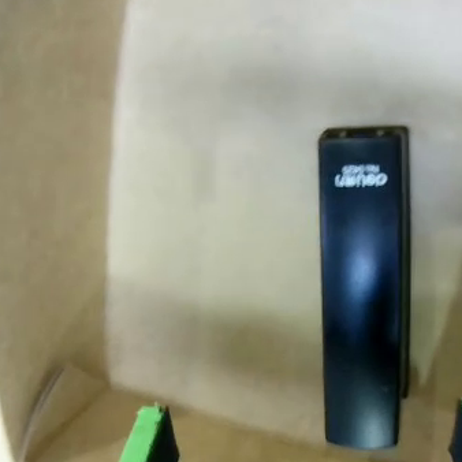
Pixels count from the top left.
The physical width of the black stapler comes out to 1.2 inches.
The distance from the camera to the black stapler is 6.7 inches.
